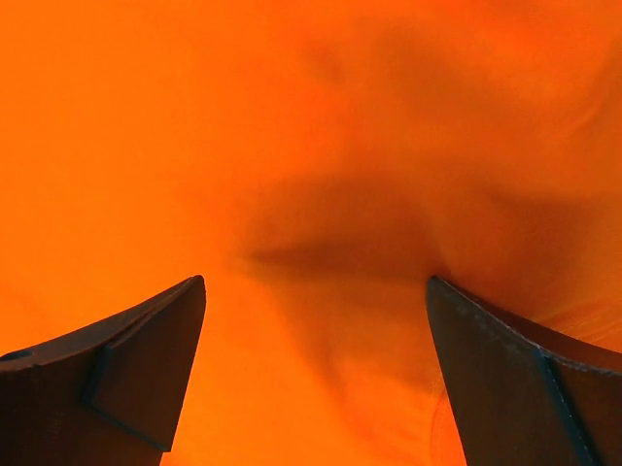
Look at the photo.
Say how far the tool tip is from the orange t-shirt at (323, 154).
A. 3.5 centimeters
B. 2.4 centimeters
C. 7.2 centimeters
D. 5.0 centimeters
D
